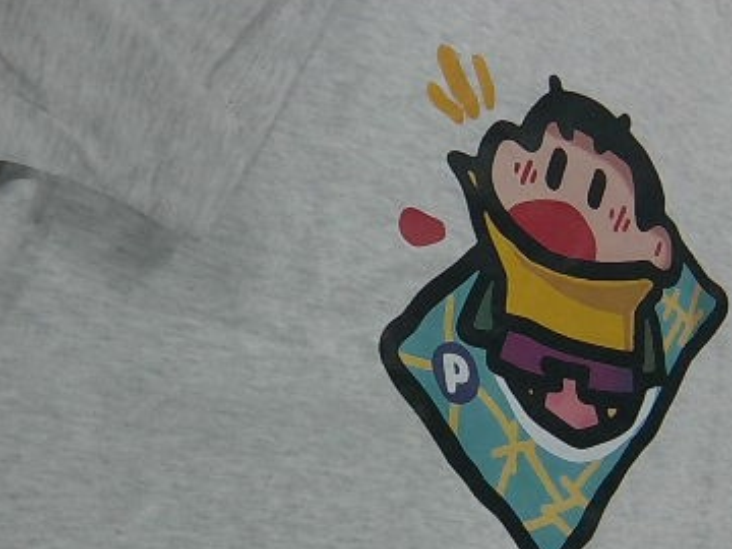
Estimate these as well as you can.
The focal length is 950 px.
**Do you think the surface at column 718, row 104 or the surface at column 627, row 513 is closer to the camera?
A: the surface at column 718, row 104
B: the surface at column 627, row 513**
B

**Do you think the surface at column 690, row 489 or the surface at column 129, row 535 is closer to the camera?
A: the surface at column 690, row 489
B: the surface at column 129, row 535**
B

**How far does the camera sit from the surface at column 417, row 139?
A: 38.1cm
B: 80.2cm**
A

